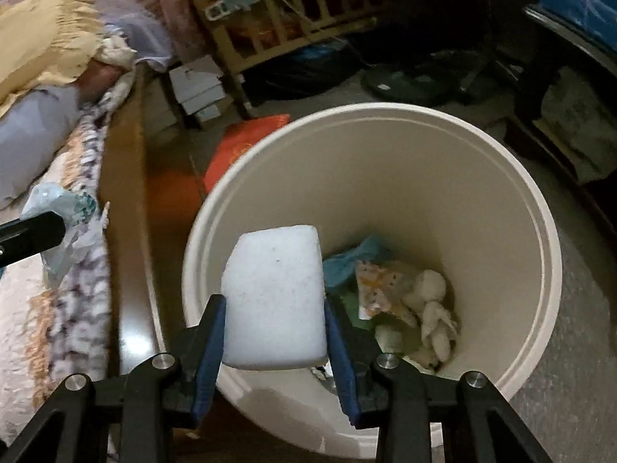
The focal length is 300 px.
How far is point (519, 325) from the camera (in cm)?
14.3
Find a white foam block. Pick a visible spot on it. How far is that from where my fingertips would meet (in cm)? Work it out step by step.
Where the fingertips would meet: pixel (272, 310), depth ~ 12.9 cm
White foam block: pixel (272, 279), depth ~ 12.0 cm
Ahead = object depth - fingertip depth = 12.0 - 12.9 = -0.9 cm
Right of the fingertips ~ 0.0 cm
Down from the fingertips ~ -1.6 cm
Straight-line distance = sqrt(ahead**2 + right**2 + down**2) = sqrt((-0.9)**2 + 0.0**2 + (-1.6)**2) = 1.8 cm
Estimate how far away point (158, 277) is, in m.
0.229
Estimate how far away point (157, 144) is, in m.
0.448
